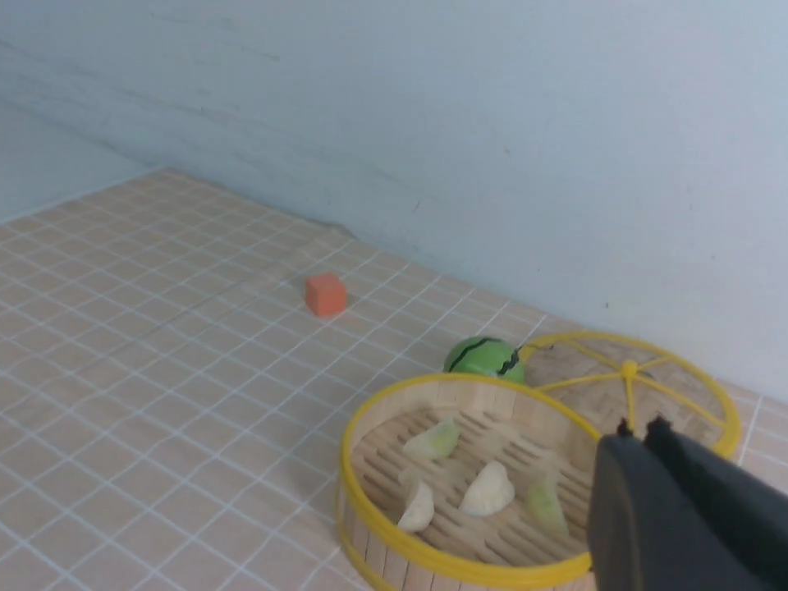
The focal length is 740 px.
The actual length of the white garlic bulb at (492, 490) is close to 46 millimetres.
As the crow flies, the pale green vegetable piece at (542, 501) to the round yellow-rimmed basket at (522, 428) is 95 millimetres.
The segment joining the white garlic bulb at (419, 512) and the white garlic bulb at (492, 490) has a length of 66 millimetres.
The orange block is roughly 48 millimetres across.
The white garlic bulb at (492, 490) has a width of 32 millimetres.
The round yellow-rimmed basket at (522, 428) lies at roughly 679 millimetres from the camera.
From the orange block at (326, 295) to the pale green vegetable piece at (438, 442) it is 261 millimetres.
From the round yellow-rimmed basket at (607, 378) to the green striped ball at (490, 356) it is 136 millimetres.
